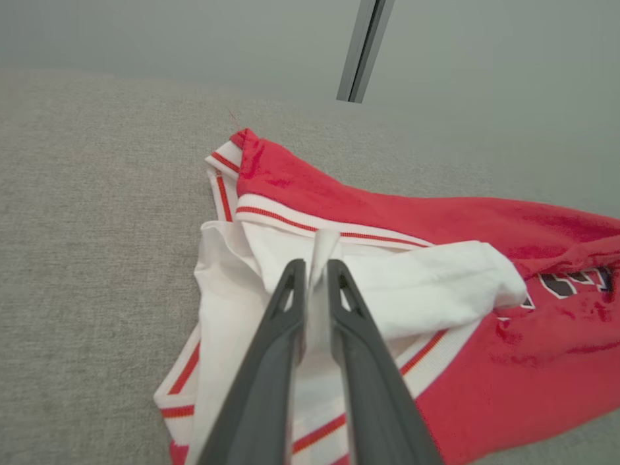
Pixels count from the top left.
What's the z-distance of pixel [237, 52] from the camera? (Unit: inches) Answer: 23.7 in
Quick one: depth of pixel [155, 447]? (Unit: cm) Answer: 11.4 cm
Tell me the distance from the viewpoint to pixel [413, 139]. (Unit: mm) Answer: 340 mm
